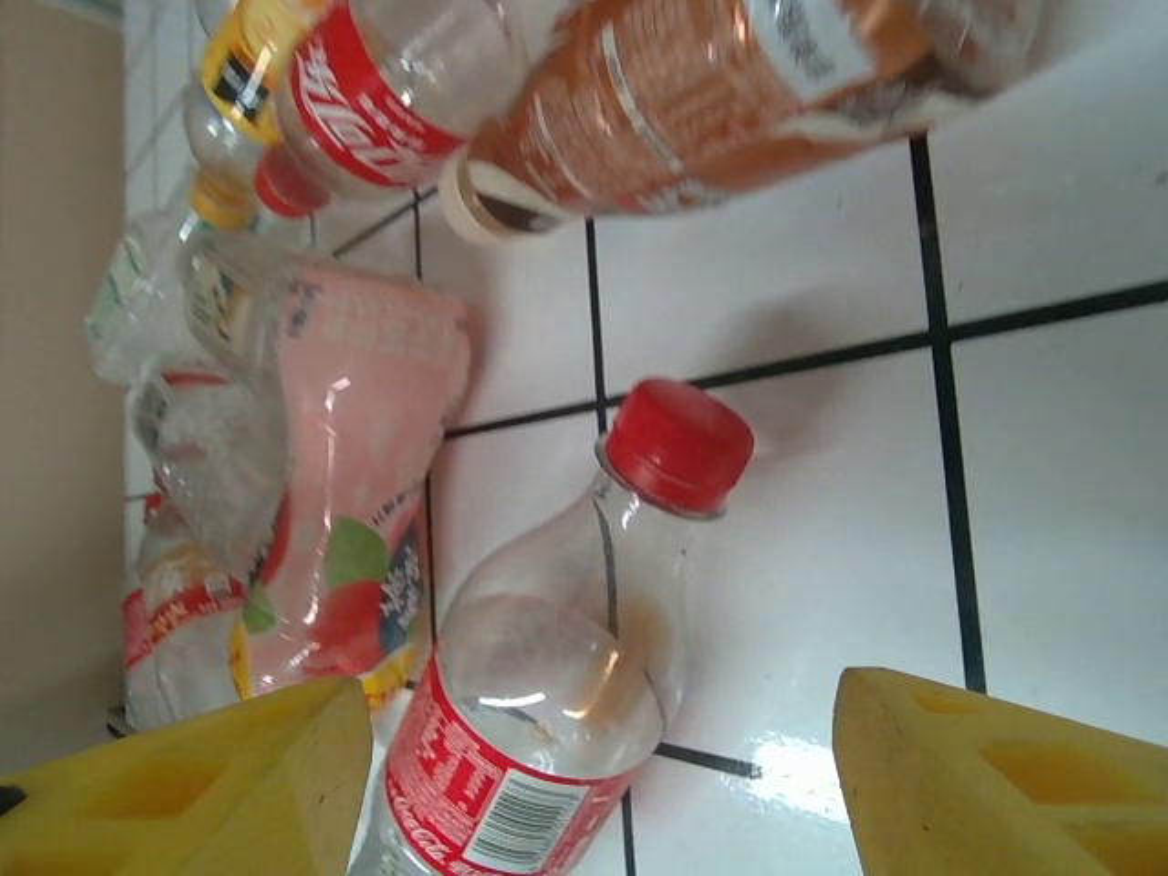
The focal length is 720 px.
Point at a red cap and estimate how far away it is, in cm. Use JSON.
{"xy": [679, 446], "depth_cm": 14.5}
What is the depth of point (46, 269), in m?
0.682
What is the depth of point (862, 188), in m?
0.162
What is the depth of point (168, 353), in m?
0.405
